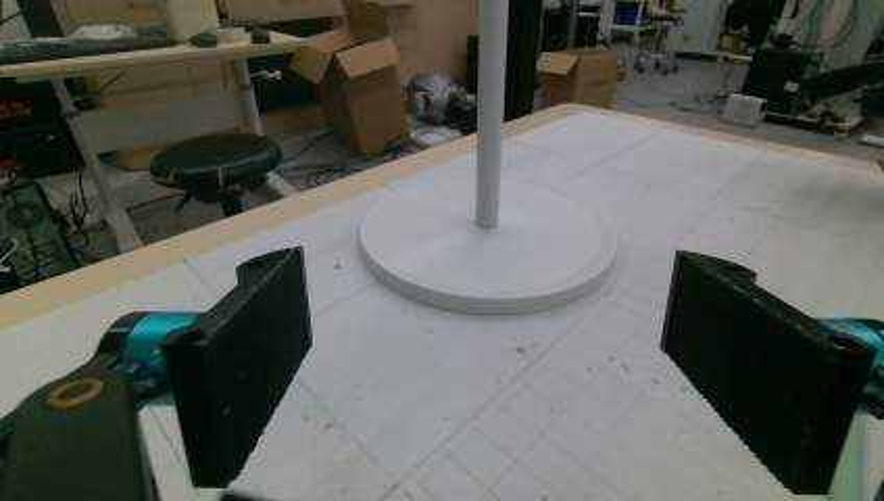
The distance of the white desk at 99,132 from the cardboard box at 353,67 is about 101.1 cm.
